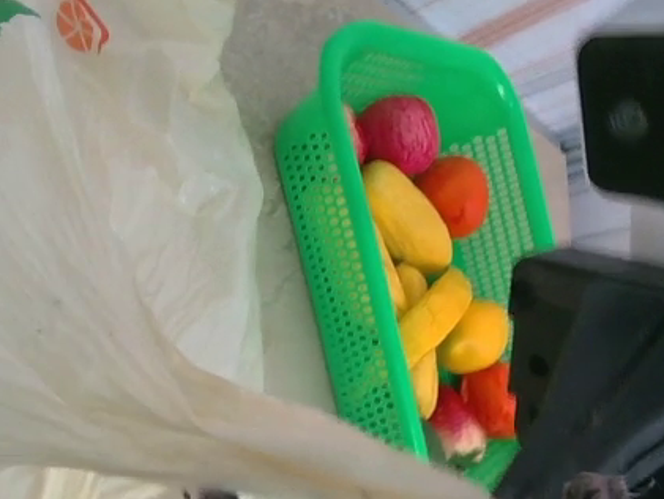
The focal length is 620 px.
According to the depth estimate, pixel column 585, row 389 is 11.6 cm from the camera.
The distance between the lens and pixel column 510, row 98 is 55.5 cm.
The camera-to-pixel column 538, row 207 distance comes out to 55.6 cm.
